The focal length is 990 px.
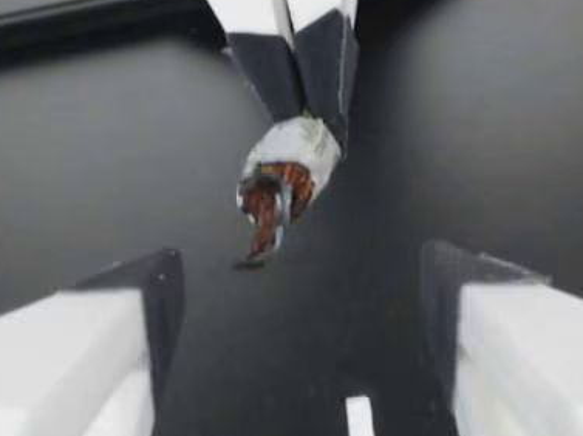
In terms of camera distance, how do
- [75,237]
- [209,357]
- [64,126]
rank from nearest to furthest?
[209,357]
[75,237]
[64,126]

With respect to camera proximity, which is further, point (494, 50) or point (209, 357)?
point (494, 50)

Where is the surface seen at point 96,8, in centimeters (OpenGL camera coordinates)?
(-12.6, 13.5, -64.0)

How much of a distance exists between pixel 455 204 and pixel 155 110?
0.20 meters

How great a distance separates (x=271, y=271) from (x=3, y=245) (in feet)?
0.48

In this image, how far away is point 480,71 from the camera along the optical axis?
524 mm

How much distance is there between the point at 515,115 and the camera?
19.32 inches

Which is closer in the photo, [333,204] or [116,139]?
[333,204]

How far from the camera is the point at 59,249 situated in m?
0.49

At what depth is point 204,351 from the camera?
0.42 metres

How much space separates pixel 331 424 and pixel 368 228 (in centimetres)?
10.9

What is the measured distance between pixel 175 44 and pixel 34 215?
159mm

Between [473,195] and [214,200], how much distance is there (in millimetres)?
129

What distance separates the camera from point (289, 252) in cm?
45.3

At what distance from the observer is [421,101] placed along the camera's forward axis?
516 millimetres

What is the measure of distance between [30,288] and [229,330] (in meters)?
0.11

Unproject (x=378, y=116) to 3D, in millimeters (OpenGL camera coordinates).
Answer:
(45, 53, -514)

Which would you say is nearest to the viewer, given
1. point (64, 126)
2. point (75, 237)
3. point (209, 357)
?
point (209, 357)

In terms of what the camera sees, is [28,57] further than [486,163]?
Yes

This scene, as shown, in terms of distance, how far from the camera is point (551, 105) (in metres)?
0.49

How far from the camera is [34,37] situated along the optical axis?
0.65m

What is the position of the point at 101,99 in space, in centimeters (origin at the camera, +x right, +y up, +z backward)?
(-11.2, 7.0, -58.4)

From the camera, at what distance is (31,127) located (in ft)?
1.89
